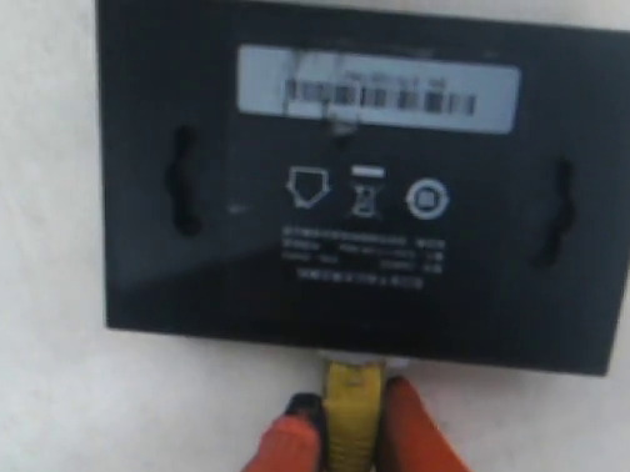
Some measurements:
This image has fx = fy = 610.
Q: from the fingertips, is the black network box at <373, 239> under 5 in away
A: yes
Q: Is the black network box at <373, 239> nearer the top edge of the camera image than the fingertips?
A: yes
